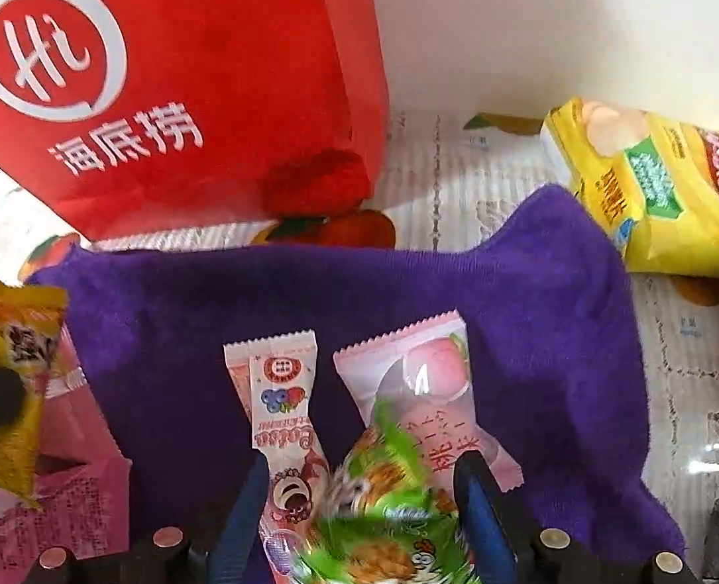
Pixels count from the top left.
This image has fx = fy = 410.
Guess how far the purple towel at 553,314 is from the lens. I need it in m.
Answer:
Depth: 0.151m.
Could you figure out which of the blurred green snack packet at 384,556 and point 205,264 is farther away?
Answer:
The more distant is point 205,264.
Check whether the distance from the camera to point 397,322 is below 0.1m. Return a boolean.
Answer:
False
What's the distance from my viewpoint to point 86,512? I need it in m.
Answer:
Roughly 0.117m.
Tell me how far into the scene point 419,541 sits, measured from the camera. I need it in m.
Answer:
Somewhere near 0.090m.
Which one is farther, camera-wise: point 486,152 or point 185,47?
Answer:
It's point 486,152.
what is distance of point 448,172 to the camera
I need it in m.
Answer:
Approximately 0.239m.
